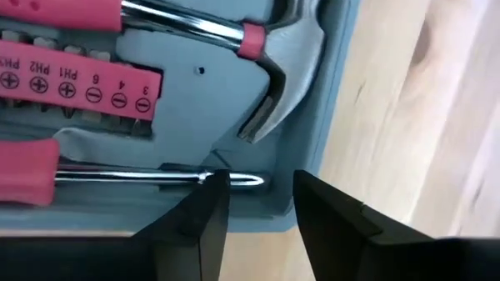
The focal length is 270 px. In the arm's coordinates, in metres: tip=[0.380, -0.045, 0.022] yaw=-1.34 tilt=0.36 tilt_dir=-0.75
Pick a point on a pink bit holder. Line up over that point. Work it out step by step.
Pink bit holder: pixel (72, 82)
Spot straight below the gripper: (249, 171)
Error right in the image ≈ -0.067 m
Error up in the image ≈ 0.039 m
Image right, in the arm's axes = (cos(yaw), sin(yaw)) = (cos(-1.34), sin(-1.34)) = (0.229, -0.973)
Image up, in the arm's axes = (-sin(yaw), cos(yaw)) = (0.973, 0.229)
Move = error right × image right + error up × image up = -0.067 × (0.229, -0.973) + 0.039 × (0.973, 0.229) = (0.023, 0.074) m
Target = tip + move = (0.380, -0.045) + (0.023, 0.074) = (0.403, 0.029) m
Length of the move = √(0.023² + 0.074²) = 0.077 m
Lined up to begin with (within 0.02 m)? 0.077 ≥ 0.02, so no
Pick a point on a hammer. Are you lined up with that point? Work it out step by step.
Hammer: pixel (279, 62)
Spot straight below the gripper: (249, 171)
Error right in the image ≈ 0.009 m
Error up in the image ≈ 0.047 m
Image right, in the arm's axes = (cos(yaw), sin(yaw)) = (cos(-1.34), sin(-1.34)) = (0.229, -0.973)
Image up, in the arm's axes = (-sin(yaw), cos(yaw)) = (0.973, 0.229)
Move = error right × image right + error up × image up = 0.009 × (0.229, -0.973) + 0.047 × (0.973, 0.229) = (0.048, 0.002) m
Target = tip + move = (0.380, -0.045) + (0.048, 0.002) = (0.428, -0.043) m
Length of the move = √(0.048² + 0.002²) = 0.048 m
Lined up (within 0.02 m)? 0.048 ≥ 0.02, so no
